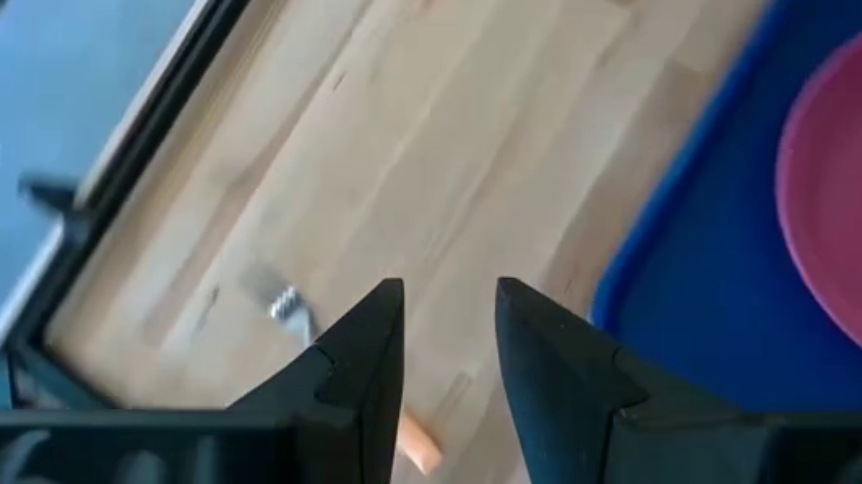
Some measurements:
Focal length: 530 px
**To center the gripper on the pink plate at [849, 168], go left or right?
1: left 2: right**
2

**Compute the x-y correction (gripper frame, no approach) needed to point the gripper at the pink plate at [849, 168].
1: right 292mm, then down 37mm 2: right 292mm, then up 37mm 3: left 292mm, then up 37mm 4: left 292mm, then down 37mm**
1

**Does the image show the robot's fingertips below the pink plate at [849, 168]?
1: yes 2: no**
1

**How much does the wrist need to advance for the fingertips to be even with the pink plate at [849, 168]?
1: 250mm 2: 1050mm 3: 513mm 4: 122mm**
1

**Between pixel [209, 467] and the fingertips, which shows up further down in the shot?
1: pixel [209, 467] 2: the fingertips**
1

